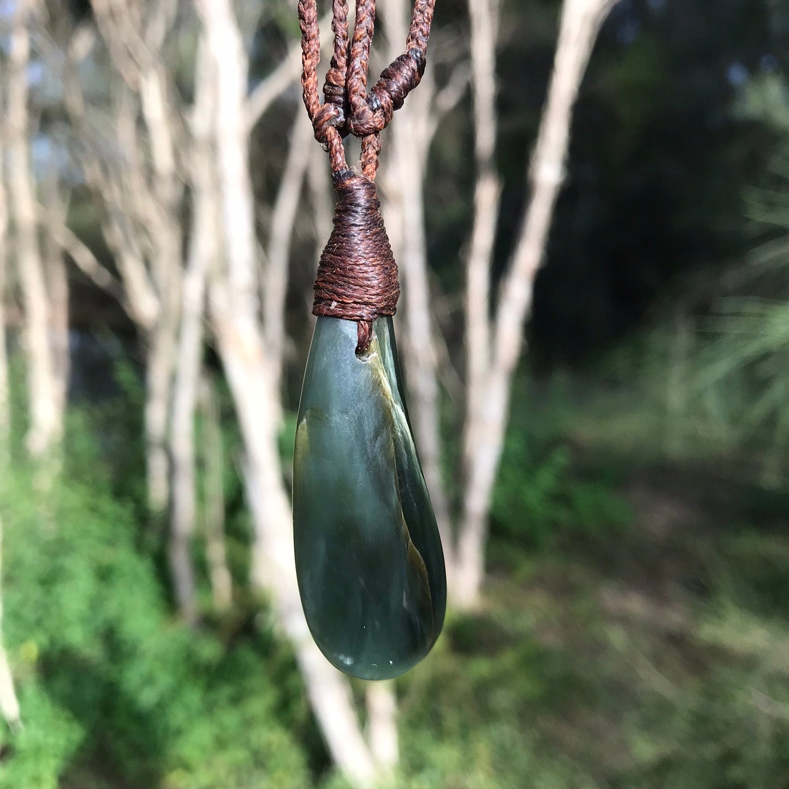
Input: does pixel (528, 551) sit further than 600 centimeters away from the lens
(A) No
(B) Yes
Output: A
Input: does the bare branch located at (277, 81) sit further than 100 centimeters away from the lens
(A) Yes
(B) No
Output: A
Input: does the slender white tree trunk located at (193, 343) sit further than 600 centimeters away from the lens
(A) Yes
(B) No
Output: B
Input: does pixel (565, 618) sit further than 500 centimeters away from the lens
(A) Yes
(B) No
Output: B
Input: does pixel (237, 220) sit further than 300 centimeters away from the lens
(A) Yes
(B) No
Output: B
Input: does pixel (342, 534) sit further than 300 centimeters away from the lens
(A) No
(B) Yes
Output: A
